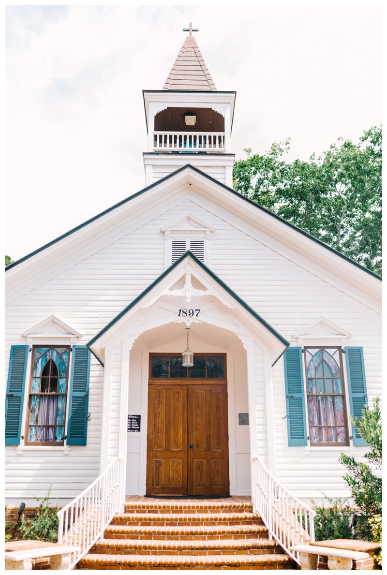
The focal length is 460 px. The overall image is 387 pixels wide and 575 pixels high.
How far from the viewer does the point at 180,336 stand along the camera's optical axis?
409 inches

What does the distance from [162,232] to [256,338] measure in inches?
156

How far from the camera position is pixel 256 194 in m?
26.5

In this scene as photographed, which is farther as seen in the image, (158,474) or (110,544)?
(158,474)

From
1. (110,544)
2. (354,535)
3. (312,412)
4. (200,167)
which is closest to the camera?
(110,544)

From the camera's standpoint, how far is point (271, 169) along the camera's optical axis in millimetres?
26703

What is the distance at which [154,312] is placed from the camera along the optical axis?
28.4ft

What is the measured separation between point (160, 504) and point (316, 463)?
11.5 feet

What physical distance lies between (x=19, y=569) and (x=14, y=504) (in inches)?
175

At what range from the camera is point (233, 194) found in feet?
36.2

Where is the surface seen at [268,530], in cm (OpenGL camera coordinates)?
(118, -384, -723)

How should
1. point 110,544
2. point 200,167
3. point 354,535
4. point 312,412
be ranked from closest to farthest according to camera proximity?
point 110,544
point 354,535
point 312,412
point 200,167

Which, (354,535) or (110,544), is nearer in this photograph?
(110,544)

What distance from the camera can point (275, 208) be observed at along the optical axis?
26469 millimetres

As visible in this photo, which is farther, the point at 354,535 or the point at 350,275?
the point at 350,275

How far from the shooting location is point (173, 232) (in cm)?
1122

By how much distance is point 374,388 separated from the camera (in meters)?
10.0

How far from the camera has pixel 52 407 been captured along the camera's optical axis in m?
9.83

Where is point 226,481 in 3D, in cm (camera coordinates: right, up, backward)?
(70, -410, -967)

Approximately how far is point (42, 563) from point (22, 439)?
3413mm

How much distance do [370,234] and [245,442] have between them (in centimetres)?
1799

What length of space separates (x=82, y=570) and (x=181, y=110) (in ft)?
42.6

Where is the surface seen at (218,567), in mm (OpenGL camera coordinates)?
(350, -3849, -6312)
